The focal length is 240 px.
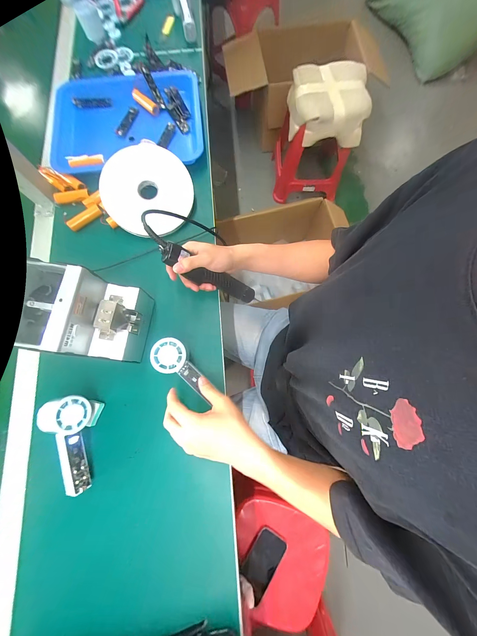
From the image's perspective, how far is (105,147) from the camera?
0.558 metres

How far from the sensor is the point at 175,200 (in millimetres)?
491

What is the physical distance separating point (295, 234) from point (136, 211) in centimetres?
81.5

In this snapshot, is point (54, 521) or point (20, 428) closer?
point (54, 521)

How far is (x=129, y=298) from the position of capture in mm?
392

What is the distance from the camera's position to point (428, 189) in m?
0.256

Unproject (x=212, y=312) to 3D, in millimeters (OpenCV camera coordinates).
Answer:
(-54, -11, 478)

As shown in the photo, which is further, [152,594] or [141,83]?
[141,83]

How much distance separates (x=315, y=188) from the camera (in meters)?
1.293

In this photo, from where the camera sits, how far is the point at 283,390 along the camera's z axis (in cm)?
51.0

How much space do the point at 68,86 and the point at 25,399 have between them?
717 mm

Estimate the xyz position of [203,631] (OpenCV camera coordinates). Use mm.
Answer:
(-52, 463, 347)

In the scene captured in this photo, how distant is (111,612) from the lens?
0.350 meters

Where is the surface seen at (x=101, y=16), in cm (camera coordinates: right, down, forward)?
(-36.5, -80.0, 62.4)

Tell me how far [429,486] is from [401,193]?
31.5cm

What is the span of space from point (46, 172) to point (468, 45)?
275.0cm

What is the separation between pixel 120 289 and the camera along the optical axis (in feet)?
1.291

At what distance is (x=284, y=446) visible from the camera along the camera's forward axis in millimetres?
554

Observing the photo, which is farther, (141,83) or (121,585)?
(141,83)

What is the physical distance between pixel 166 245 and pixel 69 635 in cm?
58.5

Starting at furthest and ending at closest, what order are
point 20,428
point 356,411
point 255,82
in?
point 255,82 → point 20,428 → point 356,411

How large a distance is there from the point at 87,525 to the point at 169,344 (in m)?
0.321

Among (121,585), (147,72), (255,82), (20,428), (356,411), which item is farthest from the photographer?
(255,82)
